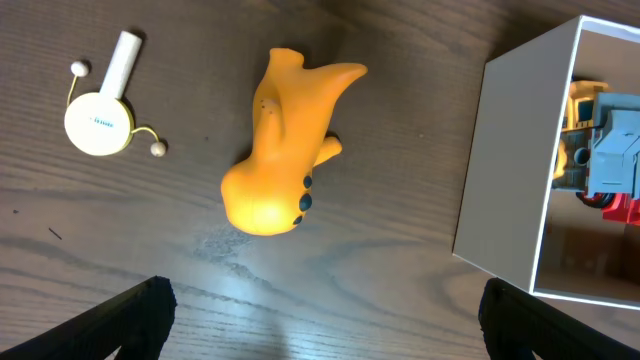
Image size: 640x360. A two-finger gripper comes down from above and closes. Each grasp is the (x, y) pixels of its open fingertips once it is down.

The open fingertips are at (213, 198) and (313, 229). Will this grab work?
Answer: No

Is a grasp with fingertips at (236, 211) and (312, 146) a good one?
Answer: No

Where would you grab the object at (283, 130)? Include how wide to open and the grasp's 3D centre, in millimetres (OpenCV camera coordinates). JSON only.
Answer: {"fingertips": [[238, 130], [330, 158]], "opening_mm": 71, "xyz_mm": [-28, -26, 240]}

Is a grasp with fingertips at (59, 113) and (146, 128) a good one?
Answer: Yes

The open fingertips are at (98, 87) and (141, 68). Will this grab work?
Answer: No

